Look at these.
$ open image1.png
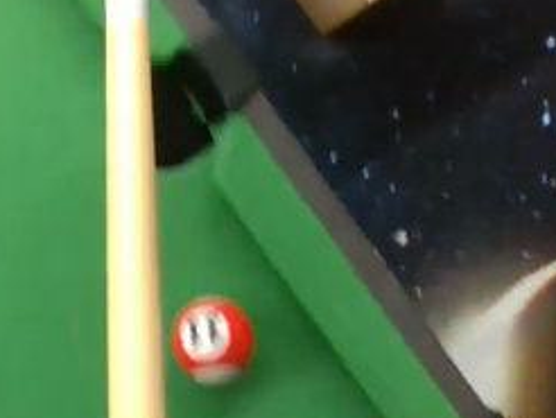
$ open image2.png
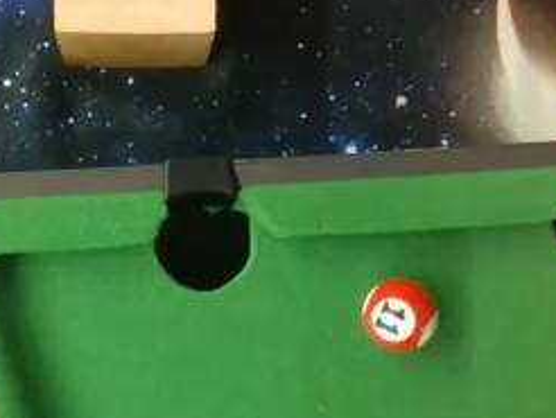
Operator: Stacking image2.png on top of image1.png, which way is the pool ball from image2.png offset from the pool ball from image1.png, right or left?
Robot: right
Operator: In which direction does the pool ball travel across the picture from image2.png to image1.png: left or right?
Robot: left
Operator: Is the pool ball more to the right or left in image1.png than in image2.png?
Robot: left
